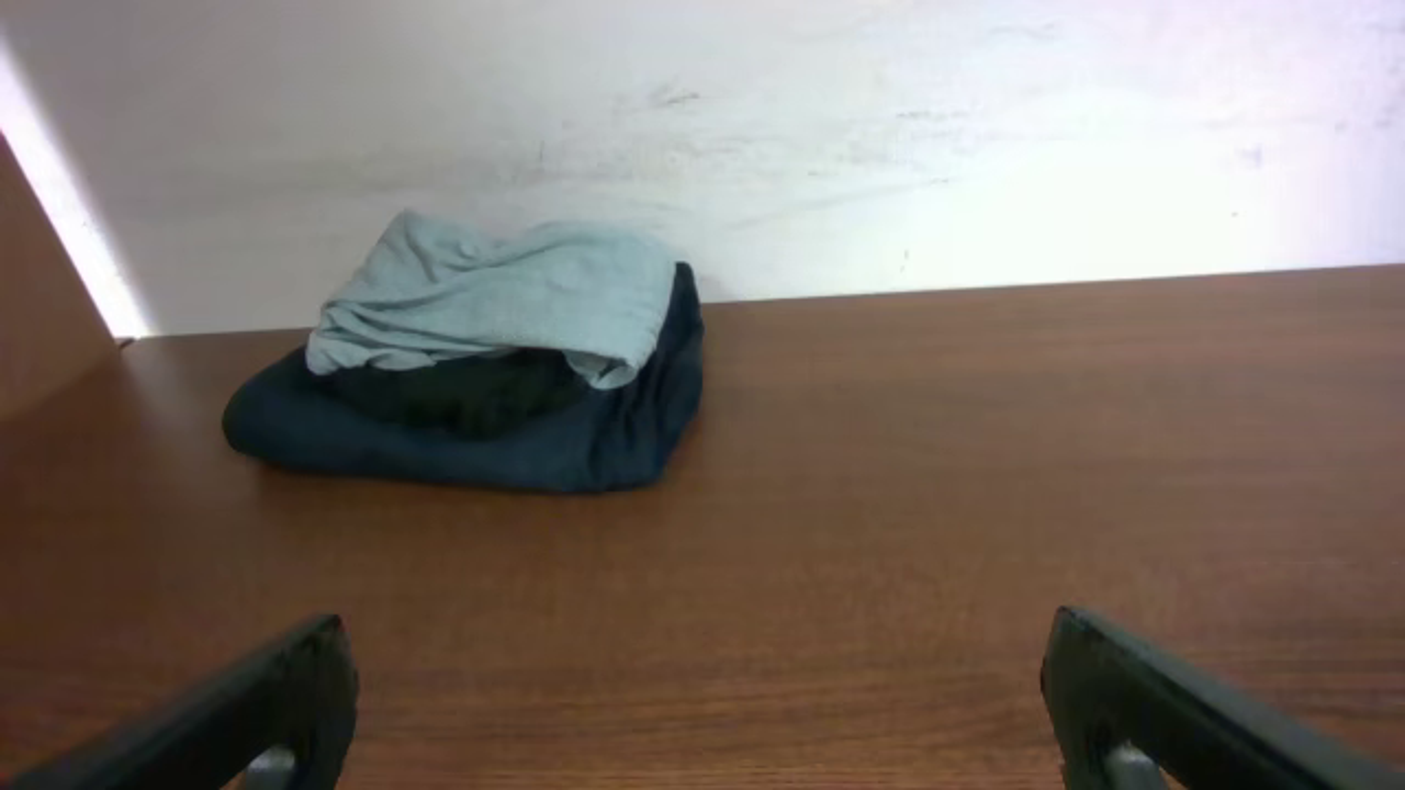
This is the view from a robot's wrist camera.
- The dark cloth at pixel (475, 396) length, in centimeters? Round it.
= 14
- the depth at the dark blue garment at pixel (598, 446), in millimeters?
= 397
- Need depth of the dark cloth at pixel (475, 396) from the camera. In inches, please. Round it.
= 16
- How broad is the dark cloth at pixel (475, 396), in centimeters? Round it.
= 5
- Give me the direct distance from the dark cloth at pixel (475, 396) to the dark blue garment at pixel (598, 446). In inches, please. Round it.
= 3
